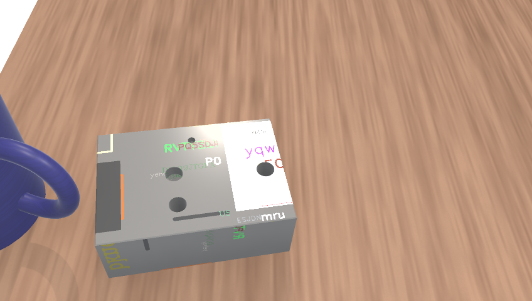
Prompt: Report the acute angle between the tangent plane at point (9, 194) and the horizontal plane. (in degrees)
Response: 90

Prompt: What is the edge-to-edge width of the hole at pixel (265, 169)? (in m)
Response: 0.010

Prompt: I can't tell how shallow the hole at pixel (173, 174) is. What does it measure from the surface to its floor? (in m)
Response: 0.006

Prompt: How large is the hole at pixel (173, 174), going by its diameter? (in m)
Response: 0.009

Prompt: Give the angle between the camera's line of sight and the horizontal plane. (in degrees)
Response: 51

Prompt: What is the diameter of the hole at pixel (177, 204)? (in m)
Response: 0.009

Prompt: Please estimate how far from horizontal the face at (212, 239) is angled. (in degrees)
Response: 90

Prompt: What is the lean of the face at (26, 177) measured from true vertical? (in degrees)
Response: 0

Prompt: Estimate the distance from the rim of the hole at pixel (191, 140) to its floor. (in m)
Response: 0.003

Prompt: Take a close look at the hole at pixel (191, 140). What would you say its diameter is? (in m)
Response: 0.004

